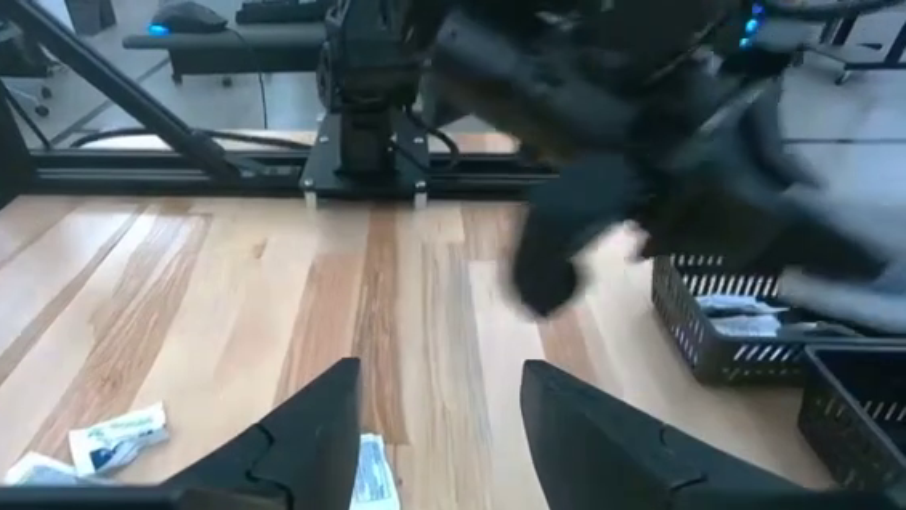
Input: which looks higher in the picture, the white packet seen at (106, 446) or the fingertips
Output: The fingertips.
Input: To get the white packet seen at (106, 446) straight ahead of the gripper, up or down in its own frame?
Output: Down.
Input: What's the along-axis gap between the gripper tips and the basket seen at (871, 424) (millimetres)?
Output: 109 millimetres.
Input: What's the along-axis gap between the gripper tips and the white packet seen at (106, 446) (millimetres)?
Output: 141 millimetres.
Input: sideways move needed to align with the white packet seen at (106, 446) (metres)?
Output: 0.17 metres left.
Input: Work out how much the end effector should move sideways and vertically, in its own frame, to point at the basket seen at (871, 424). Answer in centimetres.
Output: 21 centimetres right, 9 centimetres down.
